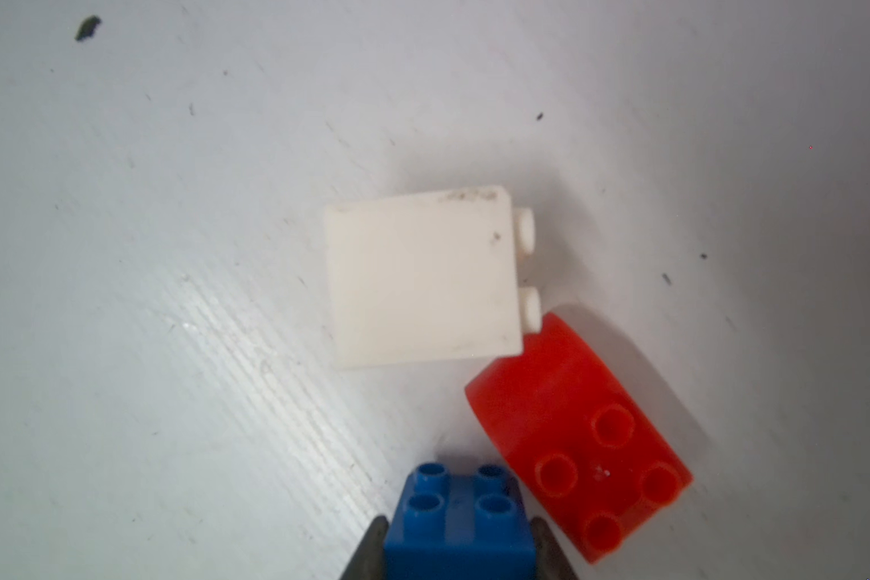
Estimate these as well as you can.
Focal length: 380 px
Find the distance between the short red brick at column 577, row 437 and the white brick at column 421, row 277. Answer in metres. Roughly 0.051 m in a straight line.
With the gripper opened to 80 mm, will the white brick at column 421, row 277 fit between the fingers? Yes
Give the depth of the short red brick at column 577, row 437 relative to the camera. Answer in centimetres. Close to 9.0 cm.
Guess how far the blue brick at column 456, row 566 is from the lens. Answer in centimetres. Depth: 7.4 cm.
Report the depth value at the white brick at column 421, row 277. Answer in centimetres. Close to 8.1 cm.
